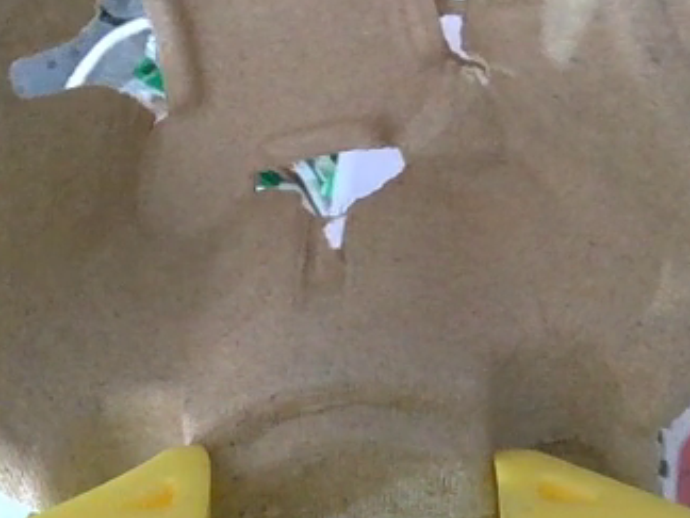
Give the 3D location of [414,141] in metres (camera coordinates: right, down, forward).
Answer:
(0.010, -0.016, 0.114)

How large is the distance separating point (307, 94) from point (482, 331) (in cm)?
4.2

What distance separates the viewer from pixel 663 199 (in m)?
0.087

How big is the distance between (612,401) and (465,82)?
45 mm

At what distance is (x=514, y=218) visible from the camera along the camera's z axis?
0.103 meters

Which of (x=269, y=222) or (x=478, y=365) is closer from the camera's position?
(x=478, y=365)

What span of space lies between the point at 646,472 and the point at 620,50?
0.154 feet

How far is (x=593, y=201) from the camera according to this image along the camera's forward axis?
0.313 feet

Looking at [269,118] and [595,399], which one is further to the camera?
[269,118]

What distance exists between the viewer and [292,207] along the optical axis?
114 mm

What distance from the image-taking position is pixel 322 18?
111 millimetres

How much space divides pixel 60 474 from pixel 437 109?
6.5 cm

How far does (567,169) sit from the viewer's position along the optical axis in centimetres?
9.7

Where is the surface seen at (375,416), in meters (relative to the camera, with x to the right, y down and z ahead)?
(0.003, 0.017, 0.091)

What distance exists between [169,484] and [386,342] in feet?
0.091

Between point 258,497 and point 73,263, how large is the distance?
0.124ft

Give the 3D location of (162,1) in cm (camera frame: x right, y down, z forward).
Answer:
(-2.4, -3.4, 10.9)

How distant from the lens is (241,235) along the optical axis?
4.47 inches

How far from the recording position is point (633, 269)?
0.092m

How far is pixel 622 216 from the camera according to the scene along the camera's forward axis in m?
0.092
